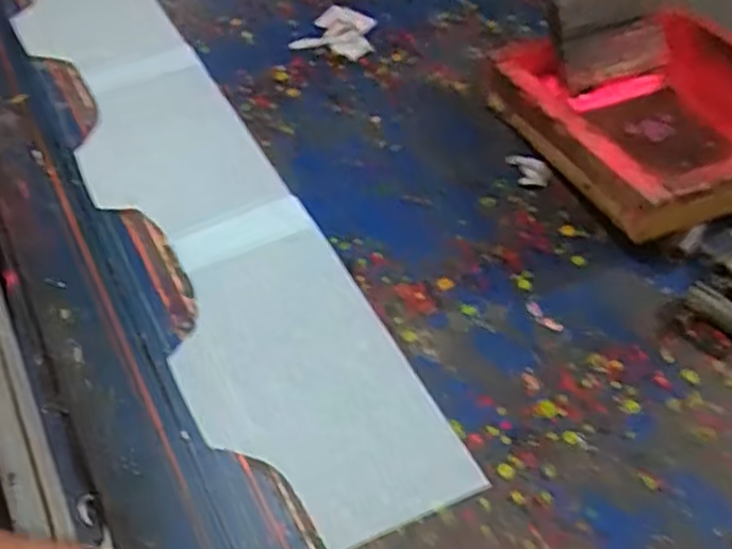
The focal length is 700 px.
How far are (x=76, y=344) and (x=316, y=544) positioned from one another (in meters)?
0.27

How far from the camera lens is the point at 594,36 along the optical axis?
75.1 centimetres

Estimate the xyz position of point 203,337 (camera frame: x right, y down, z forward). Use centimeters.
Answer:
(-13.5, 5.3, 56.8)

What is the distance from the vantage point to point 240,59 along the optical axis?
83.6 cm

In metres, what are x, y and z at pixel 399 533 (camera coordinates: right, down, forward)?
(0.022, 0.177, 0.462)

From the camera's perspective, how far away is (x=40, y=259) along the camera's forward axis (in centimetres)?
63.2

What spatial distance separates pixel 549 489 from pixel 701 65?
0.52m

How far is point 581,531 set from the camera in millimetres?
467

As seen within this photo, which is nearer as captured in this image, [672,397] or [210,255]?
[672,397]

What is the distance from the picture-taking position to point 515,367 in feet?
1.82

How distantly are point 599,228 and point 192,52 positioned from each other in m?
0.50

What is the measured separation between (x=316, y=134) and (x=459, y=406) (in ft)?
1.15

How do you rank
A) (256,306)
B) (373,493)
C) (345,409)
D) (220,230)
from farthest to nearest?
1. (220,230)
2. (256,306)
3. (345,409)
4. (373,493)

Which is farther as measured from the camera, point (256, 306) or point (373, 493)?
point (256, 306)

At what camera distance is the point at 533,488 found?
1.589 ft

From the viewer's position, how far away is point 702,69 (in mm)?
779

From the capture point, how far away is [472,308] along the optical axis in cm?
58.4

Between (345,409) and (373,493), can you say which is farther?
(345,409)

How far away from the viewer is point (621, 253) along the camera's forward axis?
62.9cm

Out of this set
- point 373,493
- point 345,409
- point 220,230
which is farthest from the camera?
point 220,230

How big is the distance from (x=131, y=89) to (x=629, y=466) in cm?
63.2

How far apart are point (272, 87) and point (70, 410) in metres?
0.43

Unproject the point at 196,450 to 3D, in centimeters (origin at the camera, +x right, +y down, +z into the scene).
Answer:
(-12.8, 13.2, 50.6)
